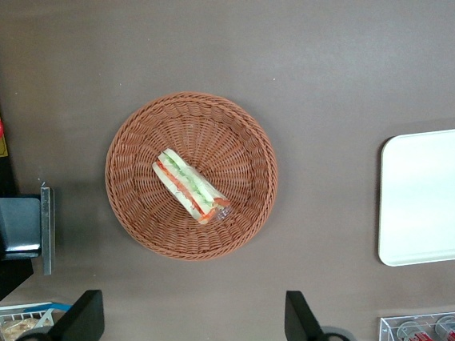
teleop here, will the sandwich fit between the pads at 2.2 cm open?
No
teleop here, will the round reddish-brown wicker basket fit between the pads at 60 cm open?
Yes
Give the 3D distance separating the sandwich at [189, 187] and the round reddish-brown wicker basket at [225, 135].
12.4 cm
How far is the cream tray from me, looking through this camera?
60.0 cm
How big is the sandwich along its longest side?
16.2 cm
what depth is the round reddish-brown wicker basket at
54.7 cm
